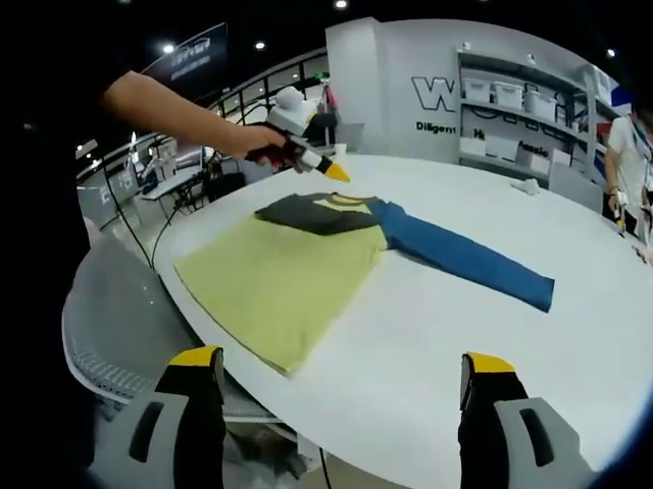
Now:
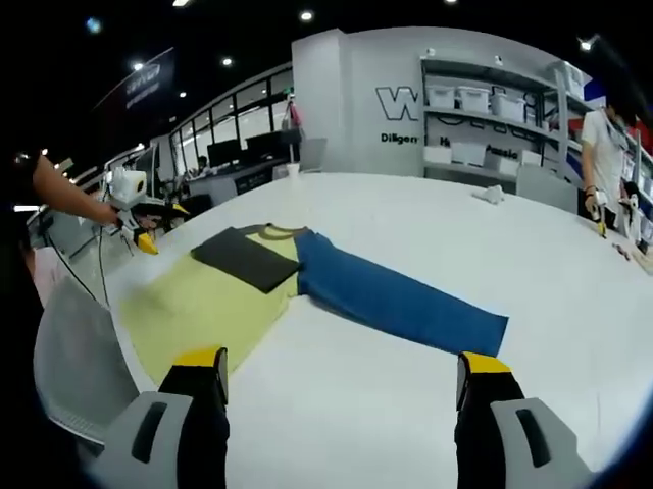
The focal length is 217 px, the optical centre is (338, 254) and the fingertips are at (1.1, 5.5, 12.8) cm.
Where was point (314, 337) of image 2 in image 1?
[413, 283]
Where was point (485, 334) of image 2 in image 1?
[539, 291]
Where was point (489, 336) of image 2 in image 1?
[542, 293]
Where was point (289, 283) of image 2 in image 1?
[376, 240]
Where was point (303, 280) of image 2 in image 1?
[390, 237]
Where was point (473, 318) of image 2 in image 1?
[530, 277]
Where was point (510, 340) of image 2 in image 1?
[557, 298]
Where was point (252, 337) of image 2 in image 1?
[350, 286]
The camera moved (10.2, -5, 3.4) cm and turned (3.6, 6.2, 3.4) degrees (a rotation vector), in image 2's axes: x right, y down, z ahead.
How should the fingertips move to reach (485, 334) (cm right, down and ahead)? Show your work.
Match in image 1: (539, 291)
Lens distortion: too large to triangulate
Estimated depth ≈ 21.5 cm
Right of the camera ≈ 18.7 cm
Down from the camera ≈ 10.2 cm
Offset = (right, down, depth) - fingertips = (18.7, 10.2, 21.5) - (1.1, 5.5, 12.8) = (17.6, 4.7, 8.7) cm
Between the fingers? no
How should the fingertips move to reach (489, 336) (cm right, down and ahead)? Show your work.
Match in image 1: (542, 293)
Lens distortion: too large to triangulate
Estimated depth ≈ 21.1 cm
Right of the camera ≈ 19.0 cm
Down from the camera ≈ 10.4 cm
Offset = (right, down, depth) - fingertips = (19.0, 10.4, 21.1) - (1.1, 5.5, 12.8) = (17.9, 4.9, 8.3) cm
Between the fingers? no
